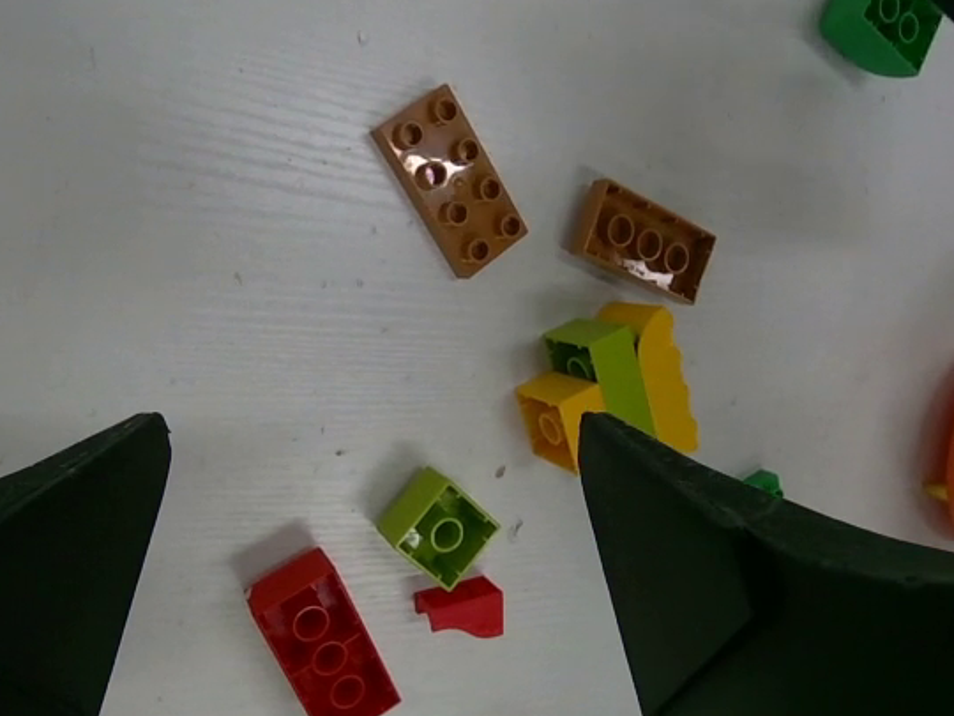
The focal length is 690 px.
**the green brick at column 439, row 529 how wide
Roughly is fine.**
The span of the green brick at column 439, row 529 from edge to edge is 4 centimetres.

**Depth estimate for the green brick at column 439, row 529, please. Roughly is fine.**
Seen from the camera, the green brick at column 439, row 529 lies at a depth of 26 centimetres.

